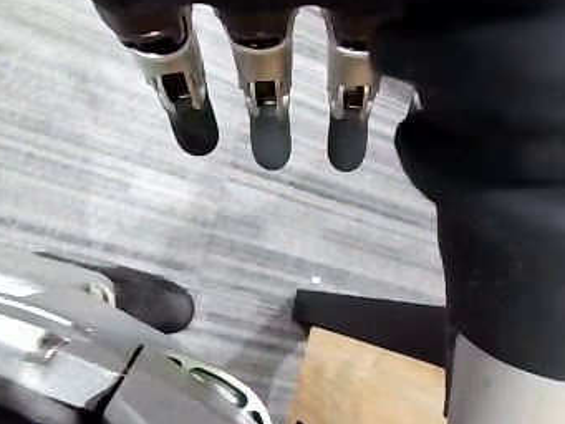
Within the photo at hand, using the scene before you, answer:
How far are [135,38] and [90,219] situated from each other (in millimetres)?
514

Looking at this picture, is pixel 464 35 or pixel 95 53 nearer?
pixel 464 35

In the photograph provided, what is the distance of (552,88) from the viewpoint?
0.167 feet

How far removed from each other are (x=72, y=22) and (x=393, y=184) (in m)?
0.447

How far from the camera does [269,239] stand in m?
0.665

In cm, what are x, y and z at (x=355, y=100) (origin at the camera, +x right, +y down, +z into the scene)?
(2.4, -3.6, 16.9)

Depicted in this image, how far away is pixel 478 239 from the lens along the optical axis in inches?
2.57

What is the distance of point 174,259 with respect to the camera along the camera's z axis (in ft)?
2.048

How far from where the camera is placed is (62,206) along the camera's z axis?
0.604 m

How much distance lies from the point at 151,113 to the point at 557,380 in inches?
24.92

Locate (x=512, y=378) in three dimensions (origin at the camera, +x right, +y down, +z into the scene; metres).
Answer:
(0.036, 0.026, 0.073)

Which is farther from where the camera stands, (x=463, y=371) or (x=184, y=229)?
(x=184, y=229)

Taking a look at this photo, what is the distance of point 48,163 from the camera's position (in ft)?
1.995

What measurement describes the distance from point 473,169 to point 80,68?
0.641 metres

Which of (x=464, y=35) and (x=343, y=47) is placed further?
(x=343, y=47)

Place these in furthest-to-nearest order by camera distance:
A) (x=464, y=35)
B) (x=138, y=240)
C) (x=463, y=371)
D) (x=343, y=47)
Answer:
(x=138, y=240), (x=343, y=47), (x=463, y=371), (x=464, y=35)

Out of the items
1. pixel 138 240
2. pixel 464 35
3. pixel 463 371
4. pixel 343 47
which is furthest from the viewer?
pixel 138 240

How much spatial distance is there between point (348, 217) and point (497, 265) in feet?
2.108

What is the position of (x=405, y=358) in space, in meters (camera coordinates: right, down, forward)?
(0.100, 0.120, 0.392)

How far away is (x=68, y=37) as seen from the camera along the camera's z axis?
63.2 cm

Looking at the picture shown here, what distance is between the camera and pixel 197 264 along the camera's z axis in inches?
24.84

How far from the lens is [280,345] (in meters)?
0.653

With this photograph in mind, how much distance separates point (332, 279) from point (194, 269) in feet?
0.618
